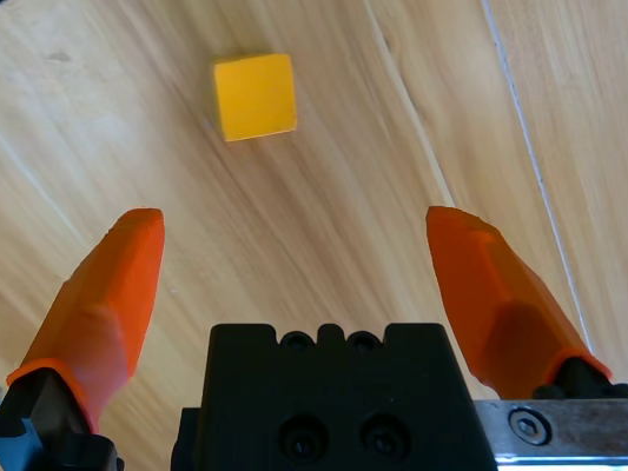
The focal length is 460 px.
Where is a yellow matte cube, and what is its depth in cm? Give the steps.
Pixel: (256, 99)
Endpoints: (250, 57), (261, 135)
Size in the image = √((261 - 250)² + (135 - 57)²) = 79 px
Physical size ≈ 3.9 cm
Depth = focal length · physical size / size in the image = 460 · 3.9 / 79 = 22.7 cm
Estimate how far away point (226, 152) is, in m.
0.279
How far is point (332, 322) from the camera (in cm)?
33.5
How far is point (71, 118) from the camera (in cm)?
25.4
